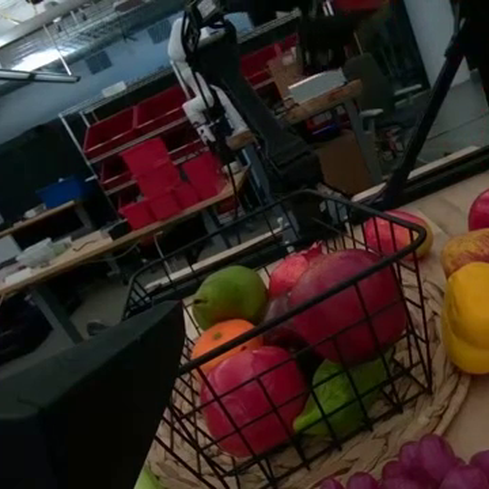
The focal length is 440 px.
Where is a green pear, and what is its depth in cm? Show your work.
Location: (232, 292)
Edges: (194, 300), (266, 292)
Apparent size = sqrt((266 - 194)^2 + (300 - 292)^2) = 72 px
Physical size: about 7.3 cm
Depth = focal length * physical size / apparent size = 440 * 7.3 / 72 = 44.6 cm
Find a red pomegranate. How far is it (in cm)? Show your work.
Location: (247, 367)
Edges: (206, 421), (302, 380)
Apparent size = sqrt((302 - 206)^2 + (421 - 380)^2) = 104 px
Physical size: about 7.2 cm
Depth = focal length * physical size / apparent size = 440 * 7.2 / 104 = 30.5 cm
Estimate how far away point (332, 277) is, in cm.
29.4
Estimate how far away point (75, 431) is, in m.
0.06
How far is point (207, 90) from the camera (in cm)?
225.3
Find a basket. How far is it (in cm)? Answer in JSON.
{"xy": [393, 409], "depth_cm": 32.3}
